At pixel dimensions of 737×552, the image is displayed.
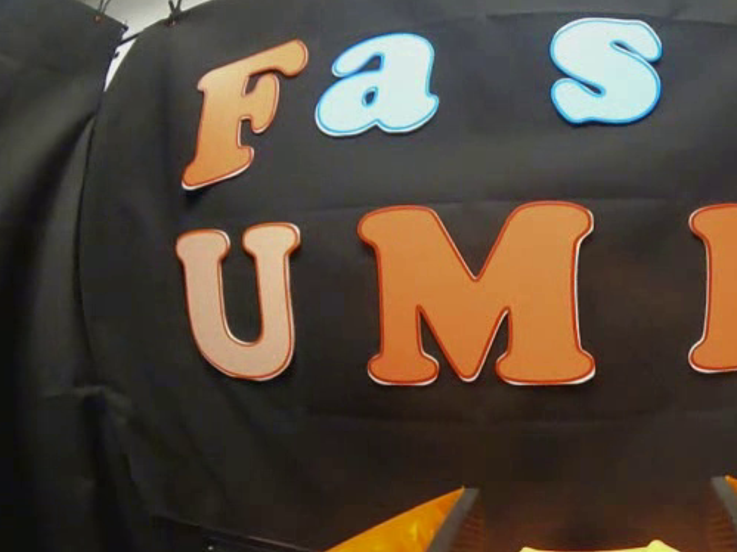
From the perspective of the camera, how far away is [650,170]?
2.448ft

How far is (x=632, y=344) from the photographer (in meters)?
0.741

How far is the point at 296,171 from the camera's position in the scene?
0.994 metres

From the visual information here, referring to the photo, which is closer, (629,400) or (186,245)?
(629,400)

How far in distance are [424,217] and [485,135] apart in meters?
0.212

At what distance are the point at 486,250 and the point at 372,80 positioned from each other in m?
0.489

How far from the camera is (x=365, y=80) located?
3.168 feet

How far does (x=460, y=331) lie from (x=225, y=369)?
1.765 feet

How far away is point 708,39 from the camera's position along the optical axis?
2.394 feet

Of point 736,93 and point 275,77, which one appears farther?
point 275,77

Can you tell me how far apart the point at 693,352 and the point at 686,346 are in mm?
20

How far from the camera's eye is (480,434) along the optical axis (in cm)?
82.8

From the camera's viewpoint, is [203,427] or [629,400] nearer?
[629,400]

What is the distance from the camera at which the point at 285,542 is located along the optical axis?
0.980 metres

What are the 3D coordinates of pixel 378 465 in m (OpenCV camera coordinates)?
(-0.008, 0.416, 0.896)

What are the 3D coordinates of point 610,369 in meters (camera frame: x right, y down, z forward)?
(0.414, 0.192, 0.752)

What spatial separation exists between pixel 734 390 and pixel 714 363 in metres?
0.078

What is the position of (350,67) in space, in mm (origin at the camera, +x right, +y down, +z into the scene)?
(-85, -510, 986)

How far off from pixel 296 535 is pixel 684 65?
1437 millimetres

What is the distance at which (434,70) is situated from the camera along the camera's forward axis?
3.008 feet

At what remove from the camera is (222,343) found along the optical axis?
103.1 centimetres
